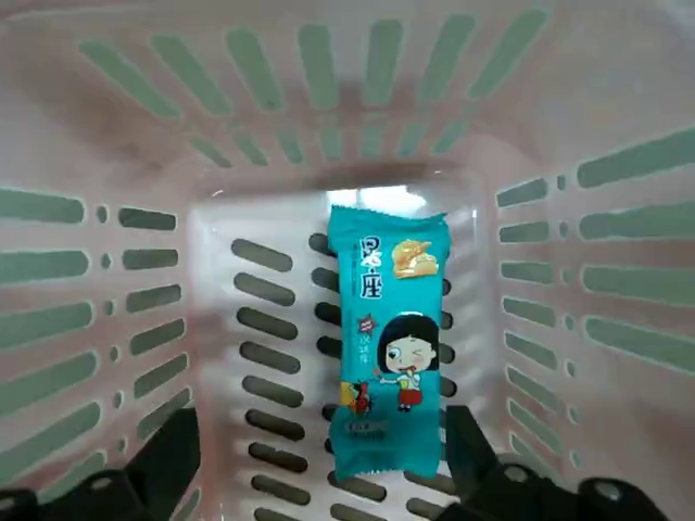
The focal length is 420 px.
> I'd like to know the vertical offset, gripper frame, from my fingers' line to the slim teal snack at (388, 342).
1.5 centimeters up
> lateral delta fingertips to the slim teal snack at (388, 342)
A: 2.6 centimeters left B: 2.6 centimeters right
B
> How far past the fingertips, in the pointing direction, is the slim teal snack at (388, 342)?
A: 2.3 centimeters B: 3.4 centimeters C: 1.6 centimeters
B
